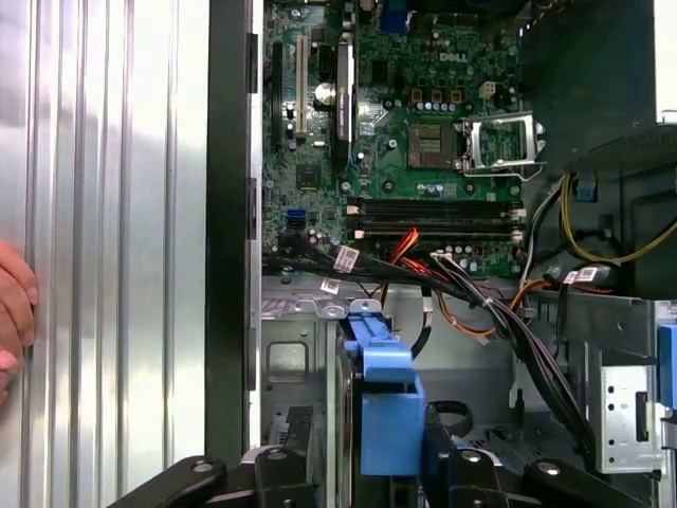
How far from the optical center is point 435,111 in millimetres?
379

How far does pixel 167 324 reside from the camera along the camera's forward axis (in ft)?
1.220

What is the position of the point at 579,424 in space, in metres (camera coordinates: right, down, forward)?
(0.156, 0.107, 0.267)

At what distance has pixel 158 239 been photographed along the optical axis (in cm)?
37.3

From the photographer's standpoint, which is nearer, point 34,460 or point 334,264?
point 334,264

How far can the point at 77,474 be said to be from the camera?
363mm

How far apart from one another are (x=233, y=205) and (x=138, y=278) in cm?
21.1

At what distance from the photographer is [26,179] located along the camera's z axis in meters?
0.365

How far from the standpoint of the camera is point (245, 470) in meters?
0.106

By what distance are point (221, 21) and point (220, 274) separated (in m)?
0.126

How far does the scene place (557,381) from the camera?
0.938 feet

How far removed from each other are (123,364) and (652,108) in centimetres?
43.9

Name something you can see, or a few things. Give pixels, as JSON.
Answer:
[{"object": "blue caddy", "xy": [380, 386]}]

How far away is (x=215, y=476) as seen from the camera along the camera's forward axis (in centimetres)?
9.9

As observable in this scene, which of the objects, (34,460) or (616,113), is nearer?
(616,113)

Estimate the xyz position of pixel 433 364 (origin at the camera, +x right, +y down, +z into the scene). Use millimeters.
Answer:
(91, 99, 392)

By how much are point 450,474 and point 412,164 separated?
1.009ft
